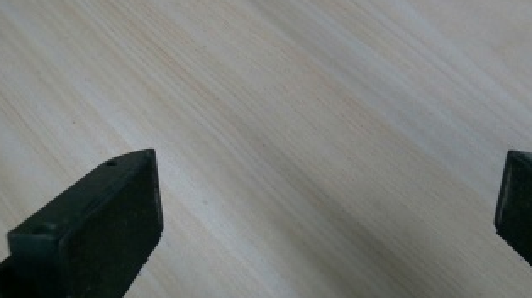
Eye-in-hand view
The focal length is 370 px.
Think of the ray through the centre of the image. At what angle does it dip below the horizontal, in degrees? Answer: 73 deg
